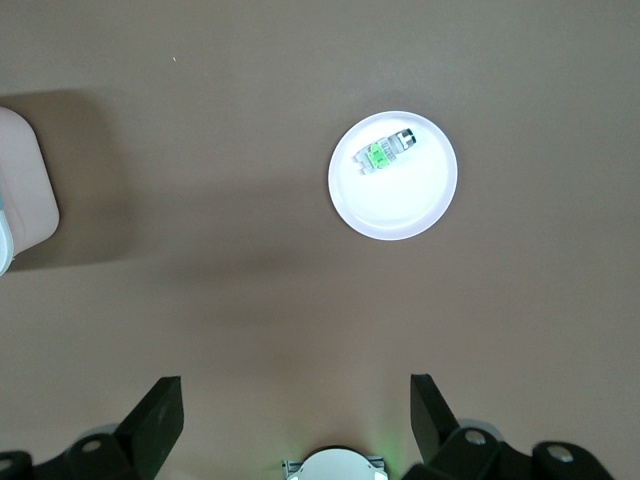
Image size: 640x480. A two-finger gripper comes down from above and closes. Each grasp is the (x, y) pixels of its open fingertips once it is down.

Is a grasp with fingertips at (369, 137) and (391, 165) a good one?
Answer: Yes

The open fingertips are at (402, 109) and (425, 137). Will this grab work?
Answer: No

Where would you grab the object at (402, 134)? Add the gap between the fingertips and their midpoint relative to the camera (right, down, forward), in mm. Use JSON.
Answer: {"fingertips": [[372, 133], [394, 164]], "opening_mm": 55, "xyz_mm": [88, -132, 551]}

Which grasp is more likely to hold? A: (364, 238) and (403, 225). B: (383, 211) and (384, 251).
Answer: B

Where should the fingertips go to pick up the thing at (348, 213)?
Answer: [[348, 231], [363, 211]]

